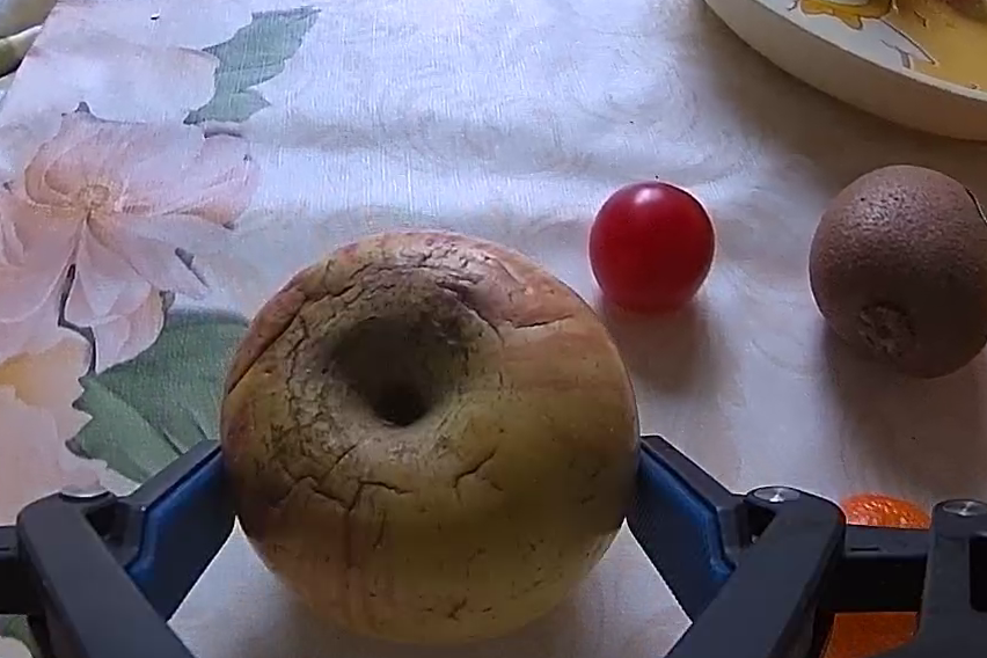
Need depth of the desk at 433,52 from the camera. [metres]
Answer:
I'd say 0.28 metres.
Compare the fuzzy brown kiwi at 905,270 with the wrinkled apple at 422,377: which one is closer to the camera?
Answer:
the wrinkled apple
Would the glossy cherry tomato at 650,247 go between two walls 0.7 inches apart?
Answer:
nope
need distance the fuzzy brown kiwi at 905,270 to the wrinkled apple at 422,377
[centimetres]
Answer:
Looks like 12 centimetres.
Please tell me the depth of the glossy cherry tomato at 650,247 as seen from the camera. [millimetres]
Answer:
I'd estimate 194 millimetres.
